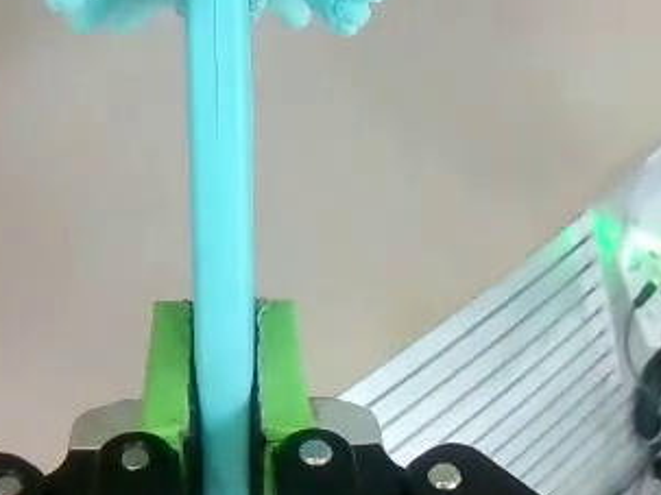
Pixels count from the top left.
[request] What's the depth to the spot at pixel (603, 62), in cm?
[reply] 54.7 cm.
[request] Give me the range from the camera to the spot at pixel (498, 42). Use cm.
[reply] 48.8 cm or so.
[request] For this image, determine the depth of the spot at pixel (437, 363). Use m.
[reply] It's about 0.718 m away.
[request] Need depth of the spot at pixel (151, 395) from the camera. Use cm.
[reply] About 12.2 cm.
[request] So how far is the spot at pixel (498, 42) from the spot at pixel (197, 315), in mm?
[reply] Estimated: 412 mm.
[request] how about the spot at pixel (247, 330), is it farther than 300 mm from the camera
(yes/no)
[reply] No
